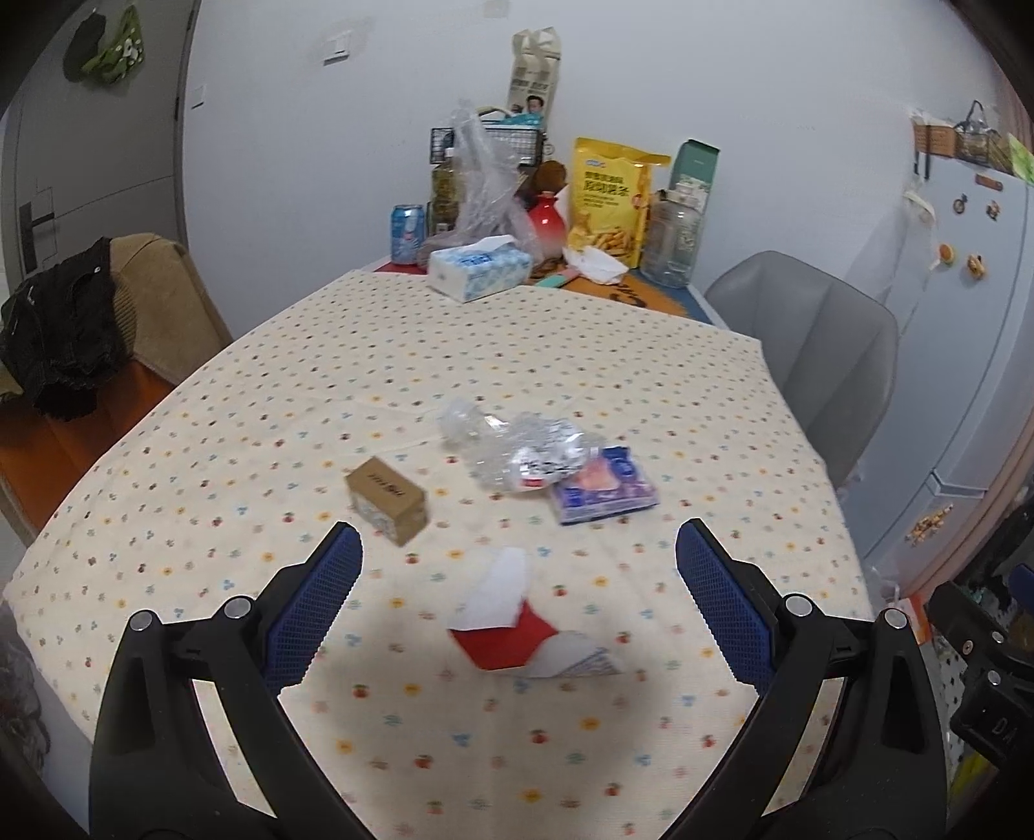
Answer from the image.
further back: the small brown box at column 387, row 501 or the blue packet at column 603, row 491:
blue packet
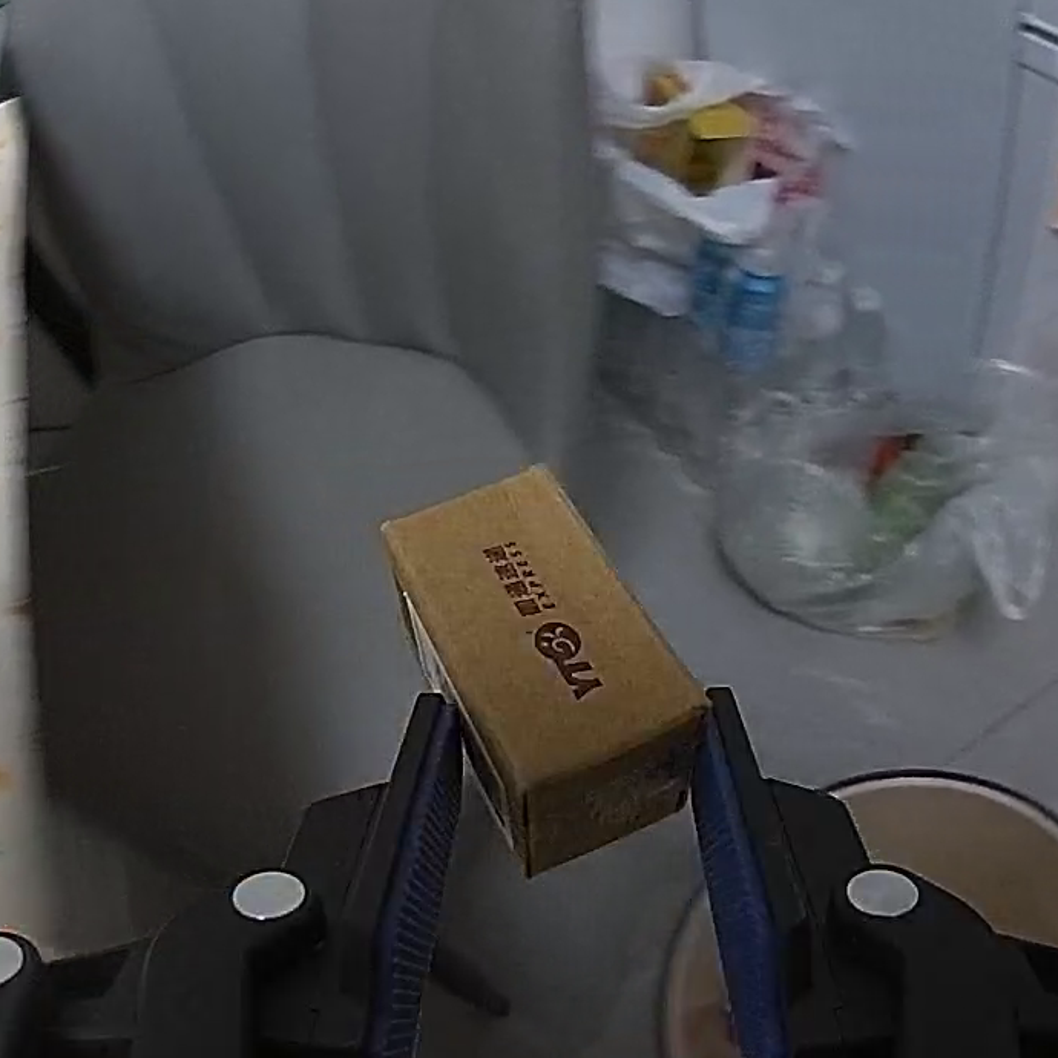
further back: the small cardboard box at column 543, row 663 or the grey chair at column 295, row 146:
grey chair
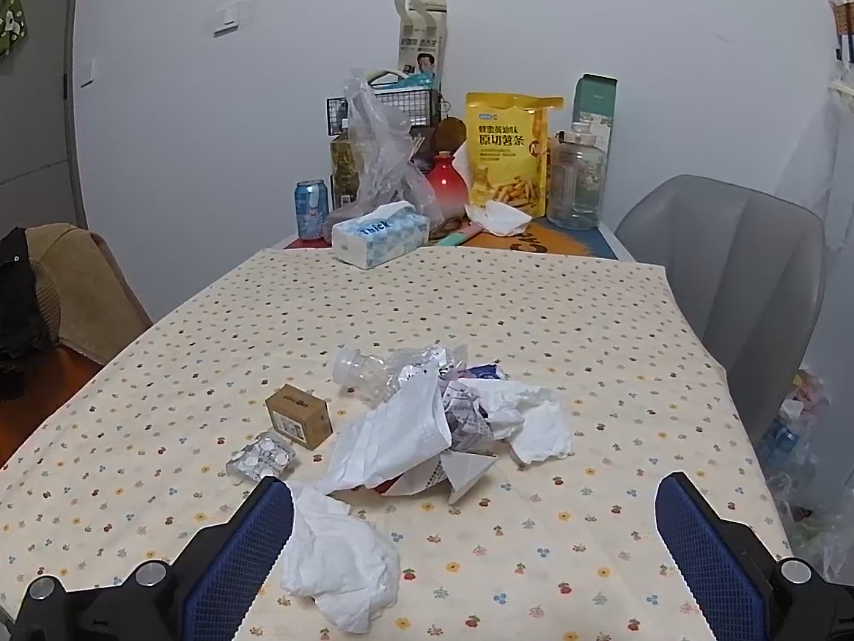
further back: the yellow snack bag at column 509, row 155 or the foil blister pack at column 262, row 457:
yellow snack bag
